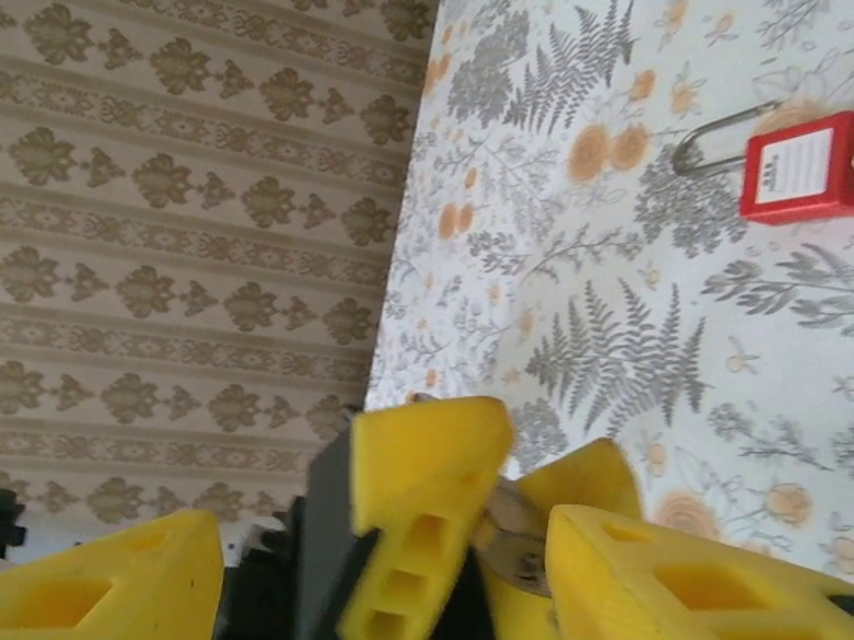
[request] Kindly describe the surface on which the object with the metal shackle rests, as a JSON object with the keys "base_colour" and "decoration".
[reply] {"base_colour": "white", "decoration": "botanical print"}
[request] Would the hand remain short of the red padlock at (x=799, y=166) following a 0.4 metres forward move along its axis?
[reply] no
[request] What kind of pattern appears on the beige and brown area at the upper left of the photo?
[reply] Ornamental floral motifs in stripes
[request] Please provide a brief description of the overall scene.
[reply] A red padlock with a long metal shackle and a white label lies on a pale surface printed with grey ferns, leafy sprigs and orange flowers. Yellow gripper fingers and dark mechanical parts occupy the lower part of the view. Beyond the surface is a beige and brown area with an ornamental pattern.
